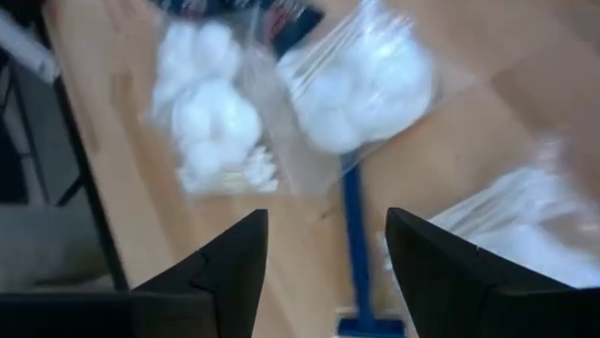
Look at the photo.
As the crow flies, the blue razor @ 357,253 to the bundles @ 360,84 is 9.6 centimetres.
For the bundles @ 360,84 versus pixel 224,209, the deeper object is pixel 224,209.
The camera's distance to the blue razor @ 357,253 comes out to 18.8 centimetres.
The distance from the camera to pixel 168,17 is 24.9 centimetres.
